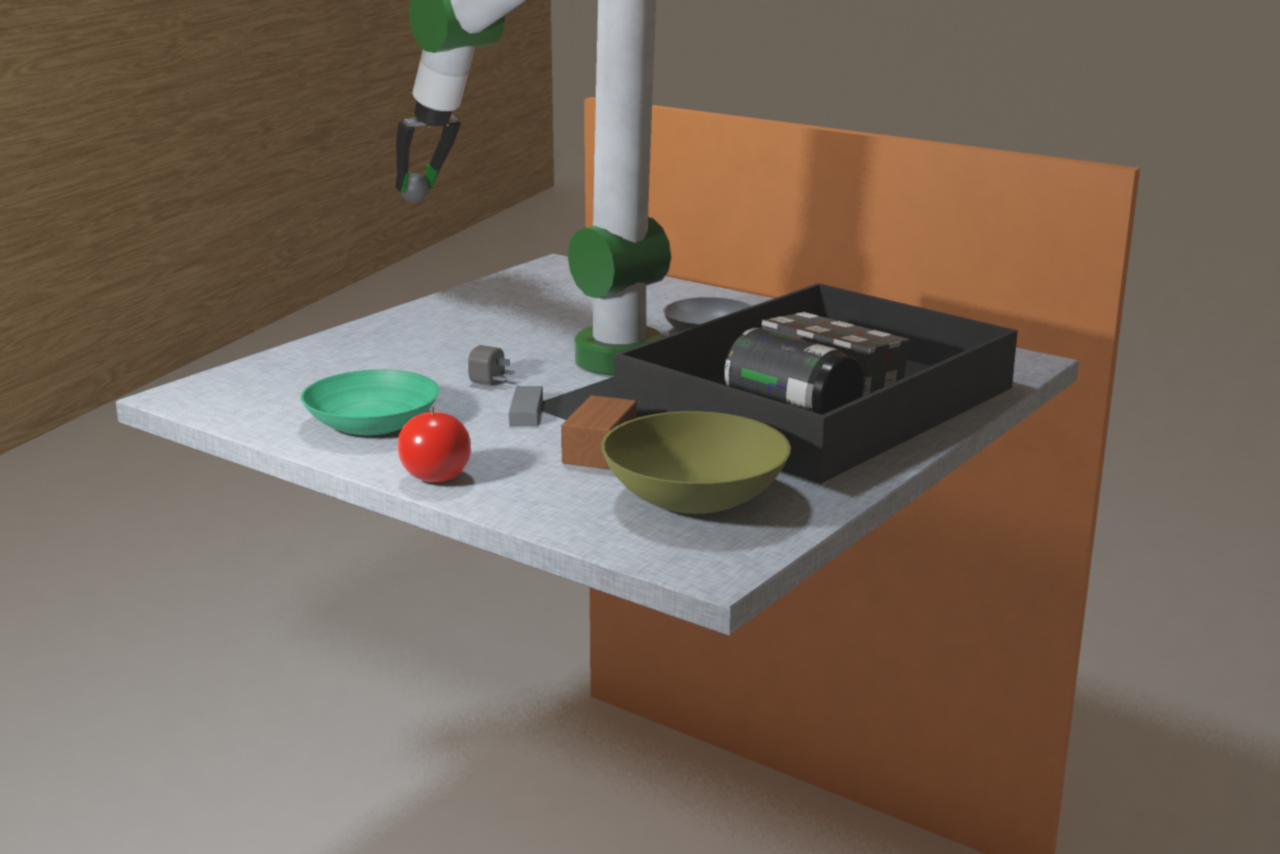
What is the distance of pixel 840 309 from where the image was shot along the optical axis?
2037mm

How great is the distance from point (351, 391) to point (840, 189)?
821 millimetres

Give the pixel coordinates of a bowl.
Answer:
(695, 459)

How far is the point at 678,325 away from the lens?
6.729 ft

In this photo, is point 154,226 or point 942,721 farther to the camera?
point 154,226

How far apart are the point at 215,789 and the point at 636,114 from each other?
4.742ft

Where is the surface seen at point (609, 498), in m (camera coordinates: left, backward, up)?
(0.032, -1.588, -0.074)

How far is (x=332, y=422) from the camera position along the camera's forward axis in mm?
1711

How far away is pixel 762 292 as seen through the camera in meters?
2.38

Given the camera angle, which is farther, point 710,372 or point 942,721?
point 942,721

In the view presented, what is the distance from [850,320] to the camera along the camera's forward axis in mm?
2031

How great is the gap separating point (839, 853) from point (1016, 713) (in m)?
0.37

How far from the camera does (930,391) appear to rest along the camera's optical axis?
1748 mm

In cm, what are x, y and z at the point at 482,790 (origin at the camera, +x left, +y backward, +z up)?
(26.7, -260.5, -61.7)

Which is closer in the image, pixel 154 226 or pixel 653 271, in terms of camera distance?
pixel 653 271

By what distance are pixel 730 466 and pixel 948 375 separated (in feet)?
1.02

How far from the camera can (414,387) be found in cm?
182.1

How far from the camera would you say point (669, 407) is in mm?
1745
